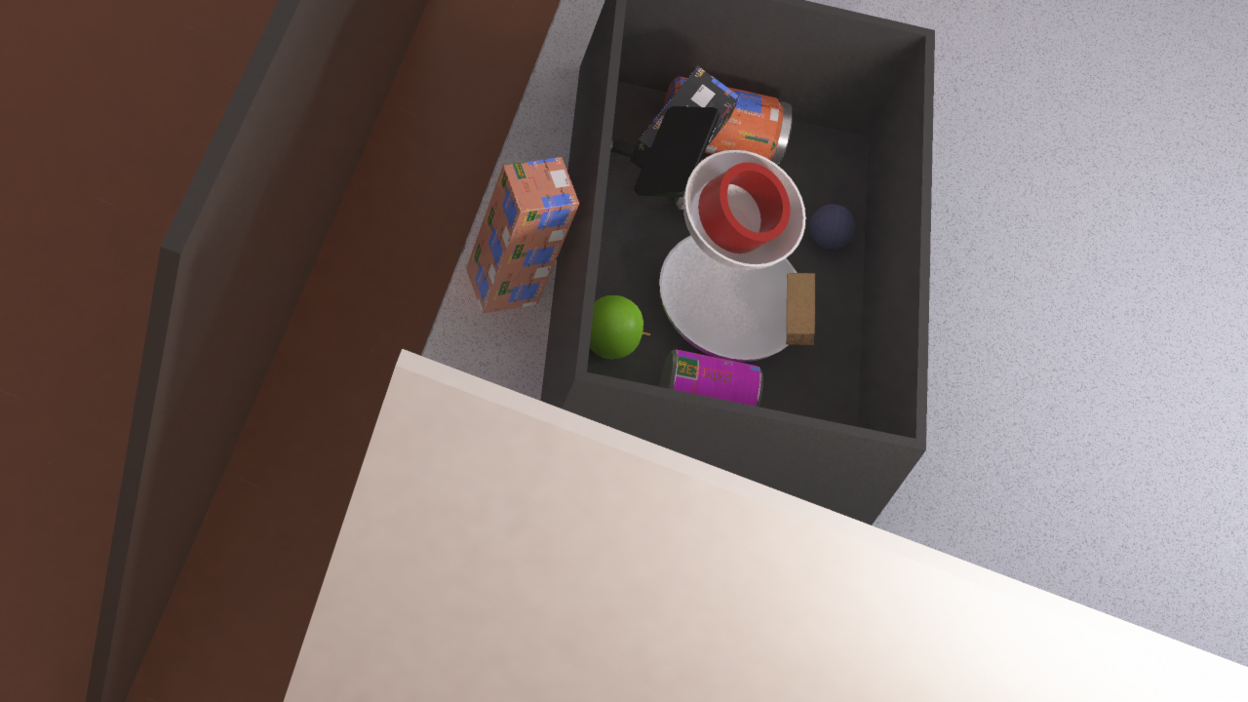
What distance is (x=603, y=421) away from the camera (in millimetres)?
2786

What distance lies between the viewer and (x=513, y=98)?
432.8 centimetres

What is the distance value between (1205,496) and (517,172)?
3.163 feet

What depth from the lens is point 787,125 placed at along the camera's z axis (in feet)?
10.32

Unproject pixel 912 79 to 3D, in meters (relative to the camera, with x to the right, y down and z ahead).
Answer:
(0.357, -0.336, 3.115)

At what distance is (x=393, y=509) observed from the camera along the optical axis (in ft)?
8.62

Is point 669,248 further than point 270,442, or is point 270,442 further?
point 270,442

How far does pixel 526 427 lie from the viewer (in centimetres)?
242.8

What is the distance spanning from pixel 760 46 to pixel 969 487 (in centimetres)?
60.6

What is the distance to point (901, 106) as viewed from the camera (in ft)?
10.30

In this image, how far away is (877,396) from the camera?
9.776 ft

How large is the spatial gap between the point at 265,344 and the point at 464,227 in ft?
1.86

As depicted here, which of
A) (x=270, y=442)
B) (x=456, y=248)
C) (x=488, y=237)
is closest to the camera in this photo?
(x=488, y=237)

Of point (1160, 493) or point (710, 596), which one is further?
point (1160, 493)

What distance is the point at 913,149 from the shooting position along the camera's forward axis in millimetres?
3043

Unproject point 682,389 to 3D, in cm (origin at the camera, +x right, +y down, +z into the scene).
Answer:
(6.7, 4.5, 292.7)

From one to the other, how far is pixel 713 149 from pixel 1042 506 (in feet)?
1.97
